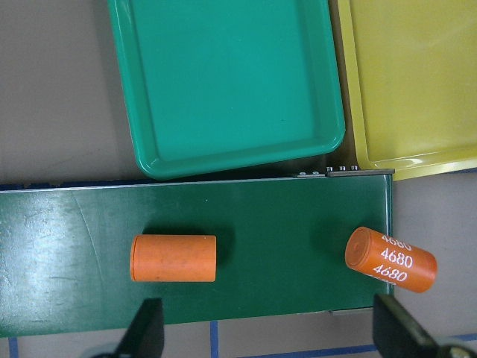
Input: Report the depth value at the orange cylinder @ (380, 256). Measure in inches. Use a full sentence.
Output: Seen from the camera, the orange cylinder @ (380, 256) lies at a depth of 13.7 in.
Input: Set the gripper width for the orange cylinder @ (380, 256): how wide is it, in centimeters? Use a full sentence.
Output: The orange cylinder @ (380, 256) is approximately 4.4 cm in width.
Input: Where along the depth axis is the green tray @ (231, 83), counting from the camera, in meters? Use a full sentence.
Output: The distance between the lens and the green tray @ (231, 83) is 0.425 m.
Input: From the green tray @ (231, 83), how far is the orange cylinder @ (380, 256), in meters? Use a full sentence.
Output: The Euclidean distance from the green tray @ (231, 83) to the orange cylinder @ (380, 256) measures 0.258 m.
